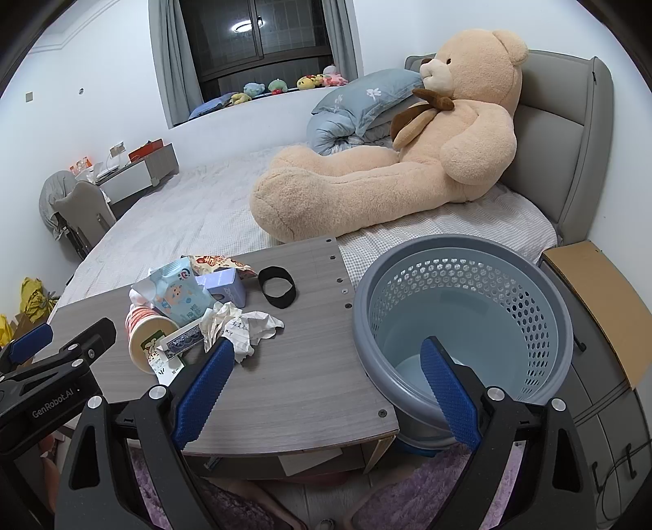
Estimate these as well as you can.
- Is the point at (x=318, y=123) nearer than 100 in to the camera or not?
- yes
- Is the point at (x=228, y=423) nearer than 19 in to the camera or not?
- yes
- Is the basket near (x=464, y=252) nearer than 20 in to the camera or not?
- yes
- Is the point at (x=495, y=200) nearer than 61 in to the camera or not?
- yes
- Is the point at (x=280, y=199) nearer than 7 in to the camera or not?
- no
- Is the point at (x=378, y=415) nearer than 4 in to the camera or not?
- no
